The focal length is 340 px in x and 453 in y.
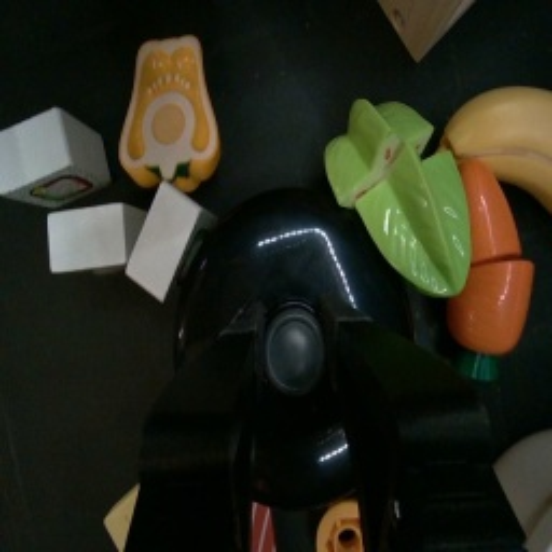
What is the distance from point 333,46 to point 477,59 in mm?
90

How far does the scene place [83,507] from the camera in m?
0.218

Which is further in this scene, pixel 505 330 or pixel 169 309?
pixel 169 309

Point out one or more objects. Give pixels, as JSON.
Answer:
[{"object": "pot lid", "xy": [281, 281]}, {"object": "green pepper", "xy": [410, 195]}]

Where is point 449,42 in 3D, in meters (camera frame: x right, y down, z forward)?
(0.107, -0.109, 0.210)

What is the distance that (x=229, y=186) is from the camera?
217 mm

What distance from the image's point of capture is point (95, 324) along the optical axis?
22.4 cm

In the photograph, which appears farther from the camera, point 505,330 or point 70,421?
point 70,421

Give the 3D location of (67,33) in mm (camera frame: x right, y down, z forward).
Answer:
(-142, -122, 227)

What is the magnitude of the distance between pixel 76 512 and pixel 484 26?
0.349m

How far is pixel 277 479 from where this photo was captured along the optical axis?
0.439ft

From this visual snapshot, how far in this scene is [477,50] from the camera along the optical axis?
20.9 centimetres

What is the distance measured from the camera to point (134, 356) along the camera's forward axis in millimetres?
221

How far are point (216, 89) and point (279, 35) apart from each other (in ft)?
0.157

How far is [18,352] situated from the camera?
8.86 inches

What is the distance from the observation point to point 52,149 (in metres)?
0.184

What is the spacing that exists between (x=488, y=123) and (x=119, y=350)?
0.242m
